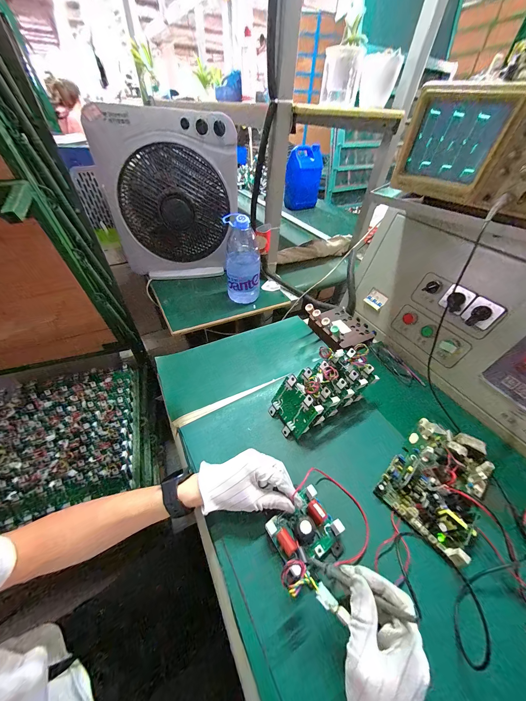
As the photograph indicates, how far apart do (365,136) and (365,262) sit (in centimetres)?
148.9

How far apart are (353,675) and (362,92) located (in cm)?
116.3

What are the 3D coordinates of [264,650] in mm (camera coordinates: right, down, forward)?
(2, 340, 268)

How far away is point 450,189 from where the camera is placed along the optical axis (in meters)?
0.376

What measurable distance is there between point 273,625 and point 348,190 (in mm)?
2344

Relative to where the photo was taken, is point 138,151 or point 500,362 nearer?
point 500,362

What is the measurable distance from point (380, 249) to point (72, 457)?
3.294ft

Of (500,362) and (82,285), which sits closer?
(500,362)

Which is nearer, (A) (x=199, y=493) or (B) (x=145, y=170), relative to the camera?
(A) (x=199, y=493)

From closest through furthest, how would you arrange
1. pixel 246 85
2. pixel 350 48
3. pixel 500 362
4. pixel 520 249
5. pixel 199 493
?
pixel 199 493 → pixel 520 249 → pixel 500 362 → pixel 350 48 → pixel 246 85

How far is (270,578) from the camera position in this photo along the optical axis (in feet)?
1.008

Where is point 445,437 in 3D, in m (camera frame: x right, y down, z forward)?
(0.338, 0.161, 0.438)

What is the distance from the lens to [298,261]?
3.285 ft

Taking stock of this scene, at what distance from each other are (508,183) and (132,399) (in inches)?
41.79

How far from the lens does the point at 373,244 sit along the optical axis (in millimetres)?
608

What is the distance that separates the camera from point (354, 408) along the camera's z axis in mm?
484

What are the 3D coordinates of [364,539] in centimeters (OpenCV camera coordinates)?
(14.4, 26.7, 33.4)

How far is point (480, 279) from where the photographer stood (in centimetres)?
45.5

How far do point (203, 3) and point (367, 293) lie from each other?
2.352 m

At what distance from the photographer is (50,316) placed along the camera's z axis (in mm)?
710

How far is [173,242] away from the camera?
84.9 cm

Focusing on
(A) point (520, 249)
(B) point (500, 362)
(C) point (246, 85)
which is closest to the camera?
(A) point (520, 249)

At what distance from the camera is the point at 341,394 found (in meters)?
0.428
